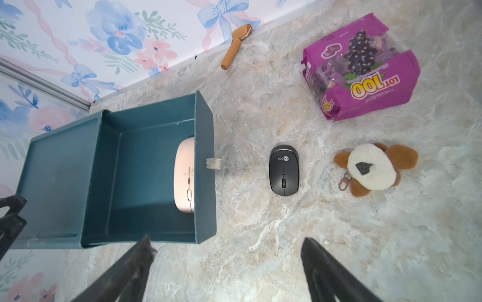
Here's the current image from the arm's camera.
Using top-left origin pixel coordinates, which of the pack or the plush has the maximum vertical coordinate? the plush
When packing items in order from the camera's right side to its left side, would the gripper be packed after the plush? yes
